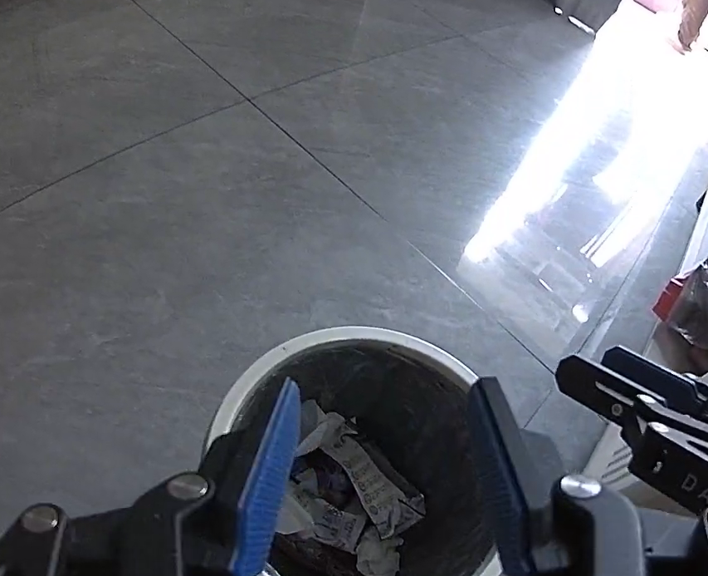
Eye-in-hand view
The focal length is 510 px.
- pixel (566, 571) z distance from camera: 6.5 centimetres
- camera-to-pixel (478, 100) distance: 115.2 centimetres
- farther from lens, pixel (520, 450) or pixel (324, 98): Pixel (324, 98)
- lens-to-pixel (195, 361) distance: 62.7 centimetres
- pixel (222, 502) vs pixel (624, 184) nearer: Pixel (222, 502)
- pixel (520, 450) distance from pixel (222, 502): 5.5 centimetres
